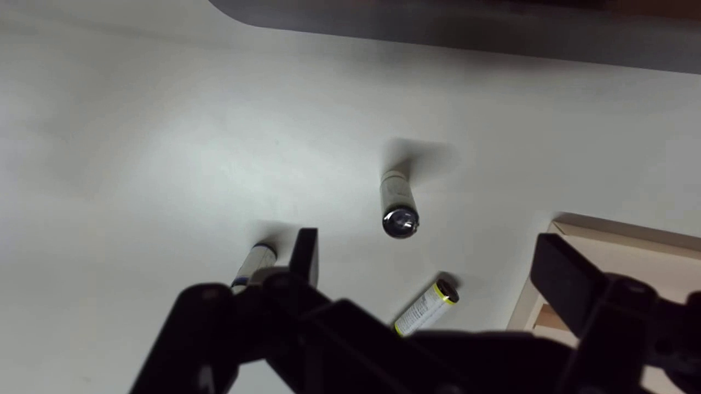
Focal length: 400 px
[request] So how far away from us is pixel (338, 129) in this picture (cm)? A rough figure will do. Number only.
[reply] 32
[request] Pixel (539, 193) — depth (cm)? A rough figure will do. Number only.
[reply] 33
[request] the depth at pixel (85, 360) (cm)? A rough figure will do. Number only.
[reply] 41
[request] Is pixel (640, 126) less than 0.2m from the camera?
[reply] no
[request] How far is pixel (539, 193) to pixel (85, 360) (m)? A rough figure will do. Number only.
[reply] 0.46
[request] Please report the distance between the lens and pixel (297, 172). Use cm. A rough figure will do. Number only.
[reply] 33
